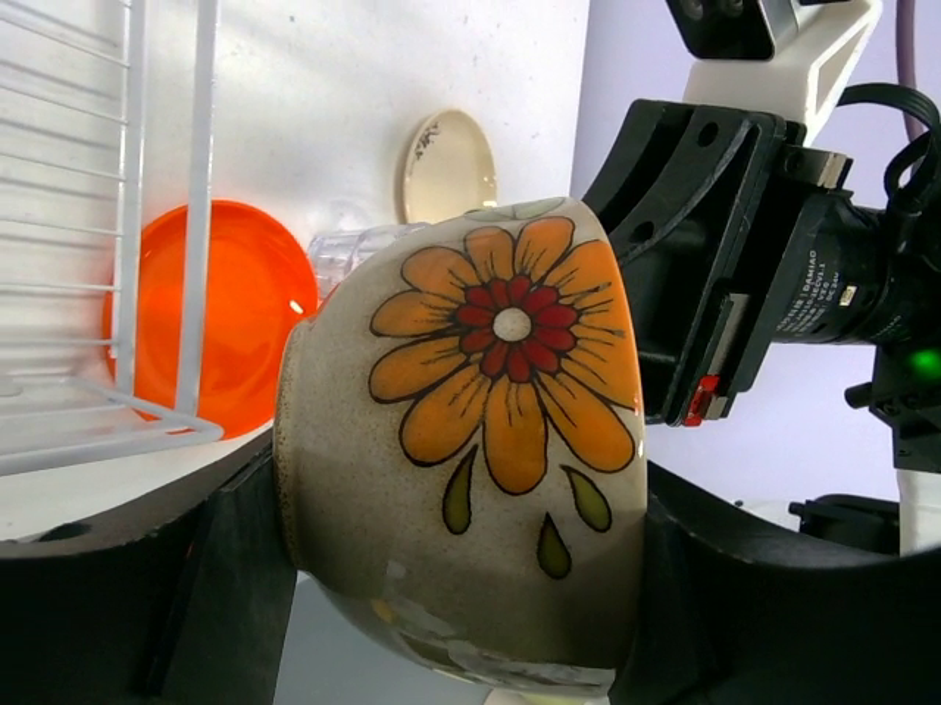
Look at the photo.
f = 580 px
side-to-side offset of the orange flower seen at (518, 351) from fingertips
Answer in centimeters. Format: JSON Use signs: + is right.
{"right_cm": 1.4}
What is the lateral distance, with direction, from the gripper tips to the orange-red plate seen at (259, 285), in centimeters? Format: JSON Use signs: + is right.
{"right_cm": -13.8}
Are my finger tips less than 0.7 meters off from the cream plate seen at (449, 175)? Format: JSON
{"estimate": true}
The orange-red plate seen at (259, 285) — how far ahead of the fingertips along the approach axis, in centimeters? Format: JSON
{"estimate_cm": 20.1}
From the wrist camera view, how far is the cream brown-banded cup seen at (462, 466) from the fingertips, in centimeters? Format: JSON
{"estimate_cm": 5.8}
